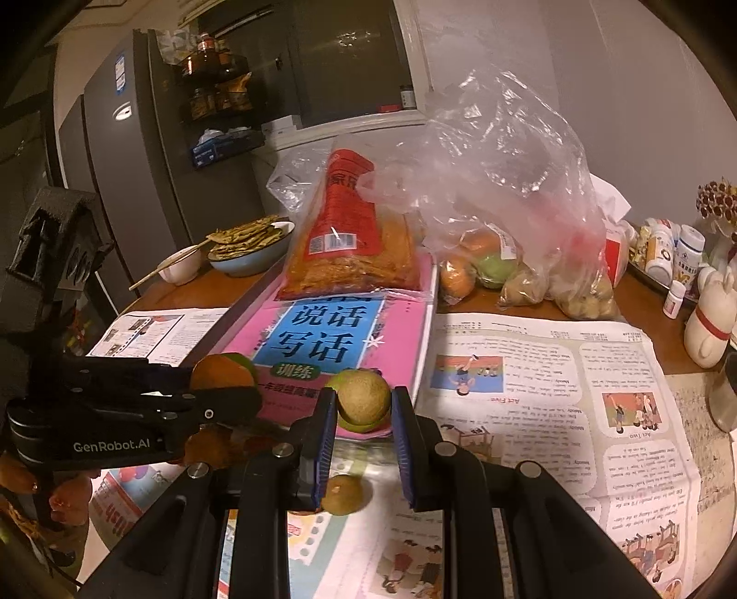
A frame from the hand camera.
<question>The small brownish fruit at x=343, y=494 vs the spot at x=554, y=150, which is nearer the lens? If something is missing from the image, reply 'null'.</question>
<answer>The small brownish fruit at x=343, y=494</answer>
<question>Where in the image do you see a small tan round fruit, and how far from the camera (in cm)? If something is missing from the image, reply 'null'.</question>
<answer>x=364, y=396, 13.4cm</answer>
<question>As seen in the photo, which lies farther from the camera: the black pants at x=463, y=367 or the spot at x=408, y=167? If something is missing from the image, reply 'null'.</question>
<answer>null</answer>
